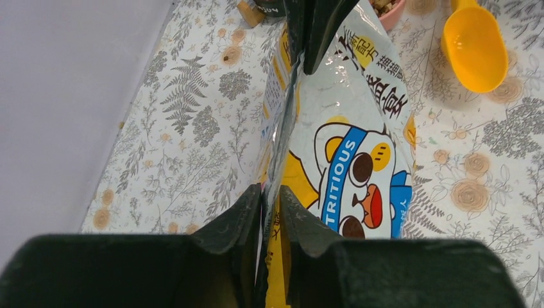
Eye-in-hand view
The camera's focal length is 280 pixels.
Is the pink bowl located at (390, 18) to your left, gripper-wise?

no

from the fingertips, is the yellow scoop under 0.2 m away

no

